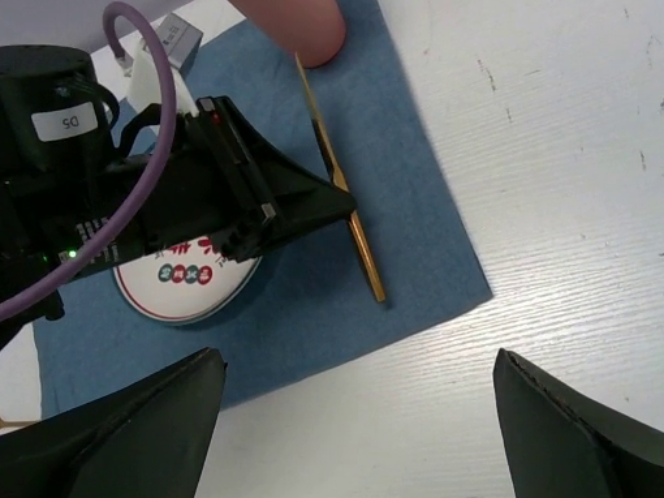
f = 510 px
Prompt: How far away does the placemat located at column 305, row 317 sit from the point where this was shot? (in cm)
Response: 43.1

